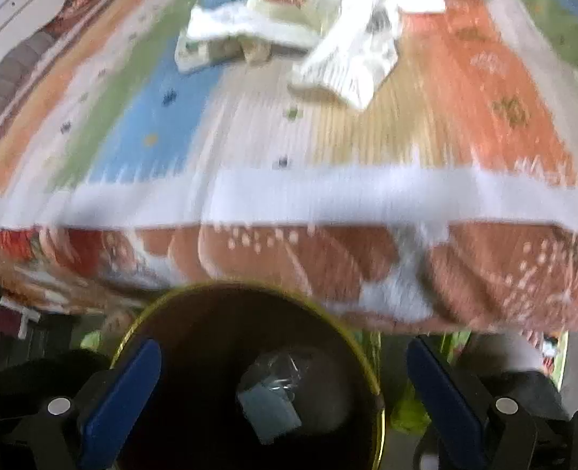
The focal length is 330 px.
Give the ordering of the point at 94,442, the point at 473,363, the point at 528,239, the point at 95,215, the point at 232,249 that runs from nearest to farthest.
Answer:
the point at 94,442, the point at 528,239, the point at 232,249, the point at 95,215, the point at 473,363

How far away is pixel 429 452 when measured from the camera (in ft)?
1.128

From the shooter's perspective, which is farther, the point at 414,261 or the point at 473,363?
the point at 473,363

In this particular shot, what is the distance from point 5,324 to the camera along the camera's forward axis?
22.49 inches

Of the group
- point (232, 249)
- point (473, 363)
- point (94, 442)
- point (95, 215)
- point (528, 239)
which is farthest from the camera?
point (473, 363)

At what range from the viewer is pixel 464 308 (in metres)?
0.213

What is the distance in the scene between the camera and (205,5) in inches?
17.16

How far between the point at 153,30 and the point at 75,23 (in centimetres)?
60.1

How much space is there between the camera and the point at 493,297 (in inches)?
7.72

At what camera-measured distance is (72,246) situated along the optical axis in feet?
0.915

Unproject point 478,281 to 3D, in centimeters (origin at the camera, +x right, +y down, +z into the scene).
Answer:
(12.8, 2.9, 19.4)

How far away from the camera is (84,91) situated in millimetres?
401

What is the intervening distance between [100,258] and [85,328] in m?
0.739

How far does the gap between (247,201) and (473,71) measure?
0.243 metres

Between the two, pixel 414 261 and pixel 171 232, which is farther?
pixel 171 232

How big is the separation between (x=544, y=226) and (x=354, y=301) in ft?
0.489

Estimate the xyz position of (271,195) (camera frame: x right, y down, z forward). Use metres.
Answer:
(-0.012, -0.027, 0.225)

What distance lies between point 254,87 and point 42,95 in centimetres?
51.1

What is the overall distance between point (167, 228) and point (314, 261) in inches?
4.55

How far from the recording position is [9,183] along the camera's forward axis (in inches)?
13.71

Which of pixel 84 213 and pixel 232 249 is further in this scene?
pixel 84 213

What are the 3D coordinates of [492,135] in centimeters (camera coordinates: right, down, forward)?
(15.6, -7.8, 21.0)

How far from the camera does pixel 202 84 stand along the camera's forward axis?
1.016 feet
